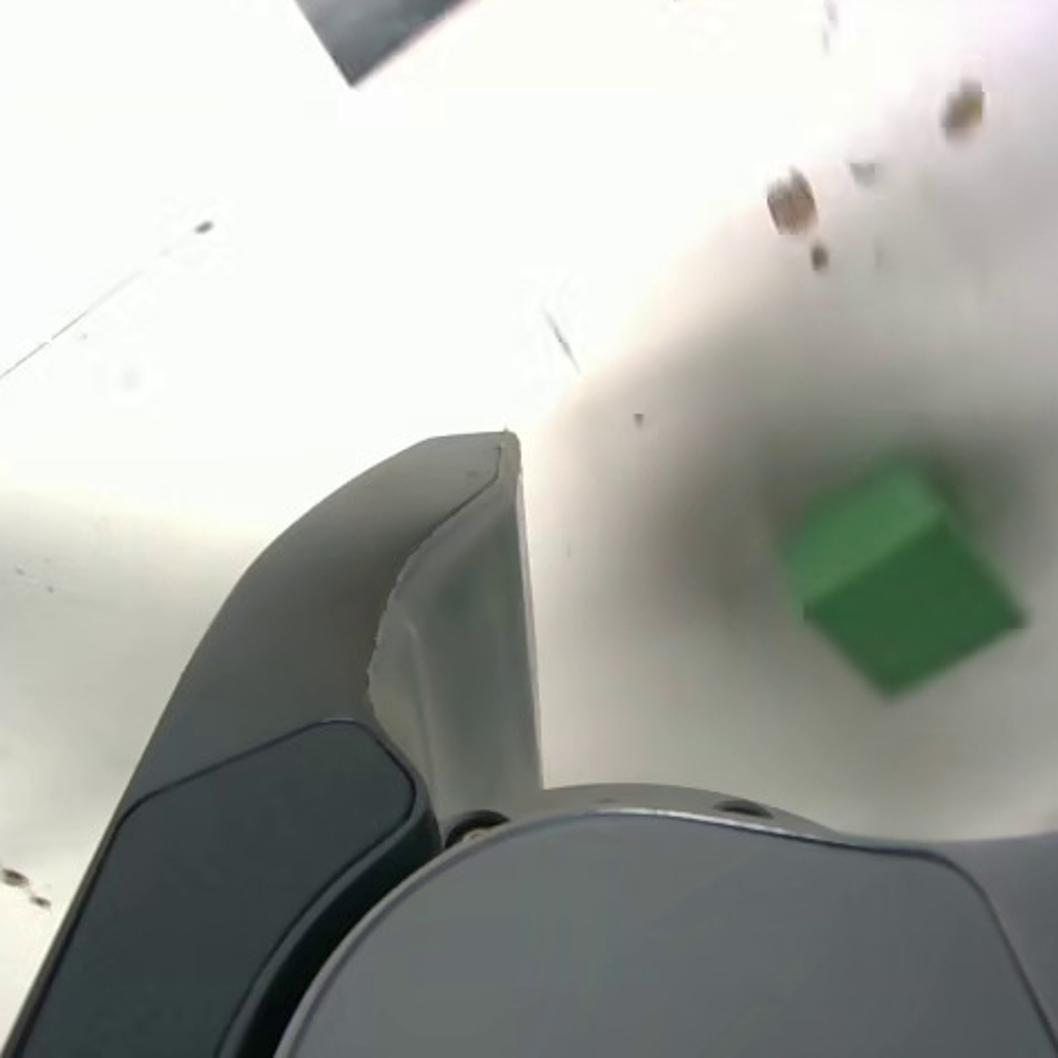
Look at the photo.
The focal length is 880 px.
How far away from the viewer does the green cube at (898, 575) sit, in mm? 212mm
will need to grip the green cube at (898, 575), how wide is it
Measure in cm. 4.1cm
